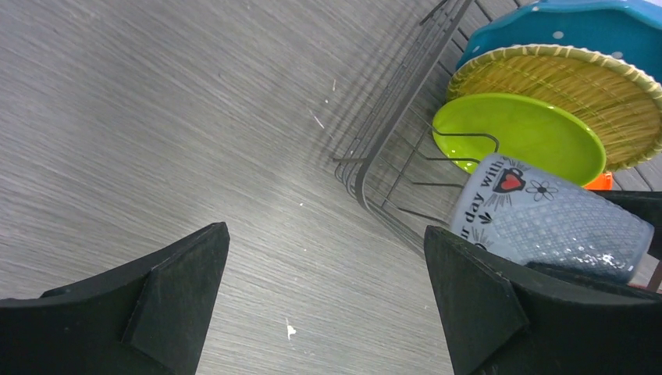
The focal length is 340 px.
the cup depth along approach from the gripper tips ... 0.025 metres.
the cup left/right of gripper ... Right.
